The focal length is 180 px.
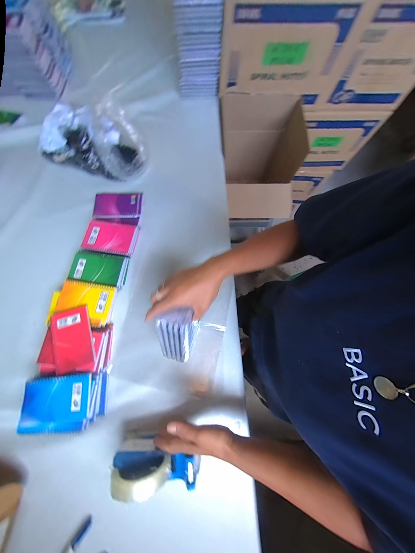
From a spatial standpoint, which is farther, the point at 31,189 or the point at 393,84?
the point at 393,84

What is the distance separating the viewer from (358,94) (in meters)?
0.70

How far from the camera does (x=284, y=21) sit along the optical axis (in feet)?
1.68

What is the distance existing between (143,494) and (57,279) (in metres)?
0.53

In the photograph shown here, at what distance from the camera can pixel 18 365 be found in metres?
0.45

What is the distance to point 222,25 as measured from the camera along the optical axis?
1.801 ft

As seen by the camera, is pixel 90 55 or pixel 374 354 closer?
pixel 374 354

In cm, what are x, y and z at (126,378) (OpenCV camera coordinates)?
(-19.0, 24.0, 43.1)

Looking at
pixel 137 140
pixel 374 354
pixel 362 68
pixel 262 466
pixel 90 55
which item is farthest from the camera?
pixel 90 55

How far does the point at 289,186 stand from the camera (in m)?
0.73

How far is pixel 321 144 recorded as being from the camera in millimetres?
882

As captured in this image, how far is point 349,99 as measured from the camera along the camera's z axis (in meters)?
0.72

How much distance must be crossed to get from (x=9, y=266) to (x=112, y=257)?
344 millimetres

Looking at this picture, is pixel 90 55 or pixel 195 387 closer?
pixel 195 387

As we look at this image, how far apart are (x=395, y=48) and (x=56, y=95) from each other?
3.780ft

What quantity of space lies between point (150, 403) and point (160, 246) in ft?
1.30

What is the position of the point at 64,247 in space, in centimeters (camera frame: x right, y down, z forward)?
(-44.9, -9.2, 57.6)

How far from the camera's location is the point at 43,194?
2.011ft

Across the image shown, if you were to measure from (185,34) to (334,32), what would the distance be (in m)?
0.45

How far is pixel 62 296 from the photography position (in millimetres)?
448

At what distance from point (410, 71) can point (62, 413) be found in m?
1.44

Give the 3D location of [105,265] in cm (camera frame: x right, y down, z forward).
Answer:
(-26.9, -3.0, 48.5)

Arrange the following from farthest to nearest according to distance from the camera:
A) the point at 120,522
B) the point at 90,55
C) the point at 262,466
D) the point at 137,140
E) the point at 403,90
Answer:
1. the point at 90,55
2. the point at 403,90
3. the point at 137,140
4. the point at 120,522
5. the point at 262,466
